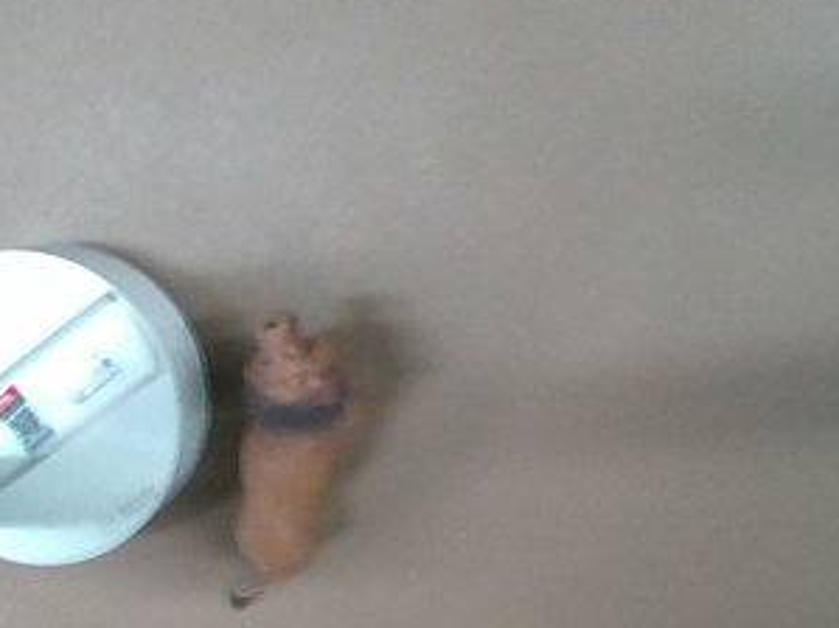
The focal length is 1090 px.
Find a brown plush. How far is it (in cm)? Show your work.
Location: (298, 407)
Edges: (239, 459), (337, 465)
Span in pixels = sqrt((337 - 239)^2 + (465 - 459)^2) = 98 px
True span ≈ 3.2 cm
Depth = focal length * true span / span in pixels = 1090 * 3.2 / 98 = 35.6 cm
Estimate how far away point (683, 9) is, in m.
0.356
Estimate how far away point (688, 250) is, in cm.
37.3
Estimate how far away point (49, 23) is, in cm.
39.5
